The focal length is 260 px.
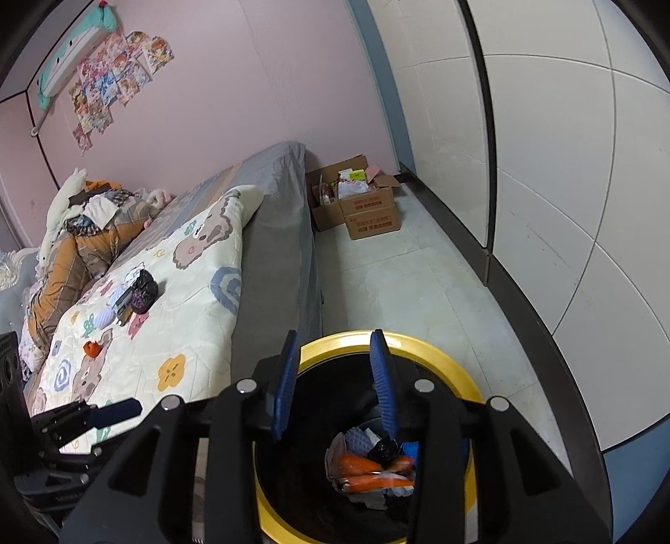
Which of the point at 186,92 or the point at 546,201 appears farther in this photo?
the point at 186,92

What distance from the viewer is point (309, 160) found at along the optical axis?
164.4 cm

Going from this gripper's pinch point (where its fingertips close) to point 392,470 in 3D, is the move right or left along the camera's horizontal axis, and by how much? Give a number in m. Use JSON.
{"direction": "right", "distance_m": 0.086}

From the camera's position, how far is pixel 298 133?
151.4 cm

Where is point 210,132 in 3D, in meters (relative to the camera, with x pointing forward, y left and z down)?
(1.415, 0.865, -0.950)

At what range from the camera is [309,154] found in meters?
1.619

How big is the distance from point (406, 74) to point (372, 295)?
3.263 ft

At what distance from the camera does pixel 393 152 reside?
5.377 ft

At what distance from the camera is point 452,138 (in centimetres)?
76.0

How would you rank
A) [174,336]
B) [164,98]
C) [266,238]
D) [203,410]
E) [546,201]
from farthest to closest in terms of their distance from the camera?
[164,98]
[266,238]
[546,201]
[174,336]
[203,410]

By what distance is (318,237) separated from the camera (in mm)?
1530

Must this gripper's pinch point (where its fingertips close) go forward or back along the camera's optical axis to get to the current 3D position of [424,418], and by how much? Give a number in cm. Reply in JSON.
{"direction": "back", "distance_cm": 6.4}

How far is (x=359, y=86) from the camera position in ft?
4.356

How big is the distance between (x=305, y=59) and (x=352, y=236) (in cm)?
117.5

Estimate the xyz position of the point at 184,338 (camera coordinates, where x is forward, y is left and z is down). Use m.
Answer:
(0.320, 0.222, 0.098)

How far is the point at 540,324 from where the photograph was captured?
541 millimetres

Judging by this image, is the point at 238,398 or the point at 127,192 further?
the point at 127,192

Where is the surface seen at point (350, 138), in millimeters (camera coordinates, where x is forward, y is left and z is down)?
(1565, -94, -899)

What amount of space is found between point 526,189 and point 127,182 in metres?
2.461

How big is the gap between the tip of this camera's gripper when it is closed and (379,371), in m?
0.040

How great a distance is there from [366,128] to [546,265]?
1.443m

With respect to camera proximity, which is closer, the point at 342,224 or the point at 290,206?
the point at 290,206

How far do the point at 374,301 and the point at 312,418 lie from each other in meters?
0.748

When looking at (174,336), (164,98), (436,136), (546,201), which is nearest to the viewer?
(174,336)

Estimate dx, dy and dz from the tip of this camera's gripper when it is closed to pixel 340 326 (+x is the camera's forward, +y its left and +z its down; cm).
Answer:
(88.7, -1.3, 18.0)

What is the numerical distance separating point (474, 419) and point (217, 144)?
1.899m

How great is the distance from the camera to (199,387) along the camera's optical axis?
9.75 inches
